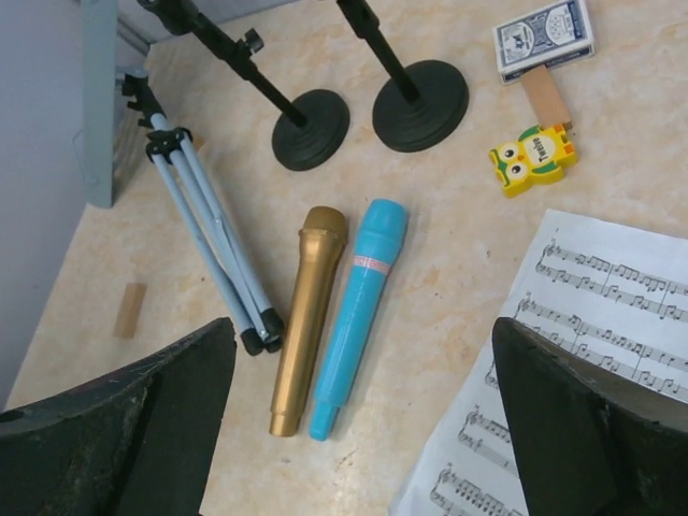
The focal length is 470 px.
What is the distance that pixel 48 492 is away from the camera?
6.5 centimetres

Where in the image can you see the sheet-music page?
[673,317]

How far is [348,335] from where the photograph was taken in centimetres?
43.5

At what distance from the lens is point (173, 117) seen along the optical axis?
0.79m

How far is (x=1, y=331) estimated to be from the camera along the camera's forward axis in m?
0.80

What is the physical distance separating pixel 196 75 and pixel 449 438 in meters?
0.71

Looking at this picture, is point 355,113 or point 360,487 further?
point 355,113

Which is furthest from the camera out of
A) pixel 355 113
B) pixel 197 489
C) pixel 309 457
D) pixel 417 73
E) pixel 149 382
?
pixel 355 113

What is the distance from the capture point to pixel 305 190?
57.1 centimetres

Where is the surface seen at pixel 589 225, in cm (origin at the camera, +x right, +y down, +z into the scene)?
(20.8, -2.8, 37.8)

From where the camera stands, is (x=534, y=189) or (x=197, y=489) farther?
(x=534, y=189)

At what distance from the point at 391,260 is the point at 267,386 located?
0.19 metres

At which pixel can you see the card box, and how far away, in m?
[544, 34], 0.446 m

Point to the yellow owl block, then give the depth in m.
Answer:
(531,161), 0.409 m

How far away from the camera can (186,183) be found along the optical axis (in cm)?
59.1

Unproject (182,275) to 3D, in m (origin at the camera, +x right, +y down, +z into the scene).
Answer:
(-0.216, 0.024, 0.641)

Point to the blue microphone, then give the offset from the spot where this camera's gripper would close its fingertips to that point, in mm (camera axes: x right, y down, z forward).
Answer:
[356,317], offset (6, 34, 288)

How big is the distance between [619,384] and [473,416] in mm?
313

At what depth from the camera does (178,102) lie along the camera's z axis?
79.9 centimetres

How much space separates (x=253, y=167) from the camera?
64.1 centimetres

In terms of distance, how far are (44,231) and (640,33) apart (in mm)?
926
